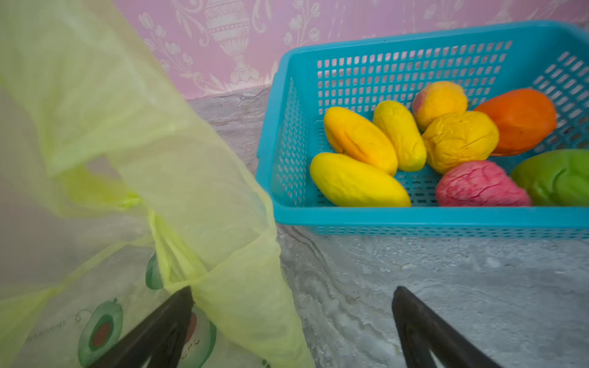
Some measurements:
What's the end-to-end length of the plain yellow long fruit at pixel column 393, row 119? (Unit: cm) Reply in plain English. It comes to about 10.8 cm.
Which of the round yellow fruit at pixel column 461, row 137 and the plain yellow long fruit at pixel column 393, row 119 is the camera farther from? Reply in plain English. The plain yellow long fruit, by depth.
What's the minimum gripper opening that fits around the plain yellow long fruit at pixel column 393, row 119? (Unit: cm) Reply in plain English. Something like 3.7 cm.
Distance between the round yellow fruit at pixel column 461, row 137 and the plain yellow long fruit at pixel column 393, row 119 please
(Unit: cm) Reply in plain English. My estimate is 7.6 cm.
